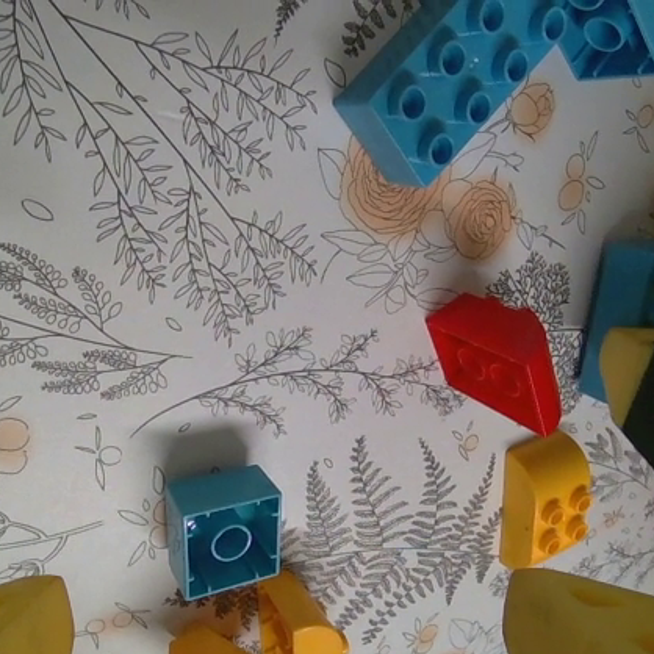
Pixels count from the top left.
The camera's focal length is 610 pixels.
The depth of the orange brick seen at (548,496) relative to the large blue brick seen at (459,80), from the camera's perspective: farther.
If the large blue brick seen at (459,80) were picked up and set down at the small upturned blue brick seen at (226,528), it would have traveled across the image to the left.
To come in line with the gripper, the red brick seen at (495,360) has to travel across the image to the left.
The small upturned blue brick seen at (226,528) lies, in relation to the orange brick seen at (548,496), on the left side of it in the image.
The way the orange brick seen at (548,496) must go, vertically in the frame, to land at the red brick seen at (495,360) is up.
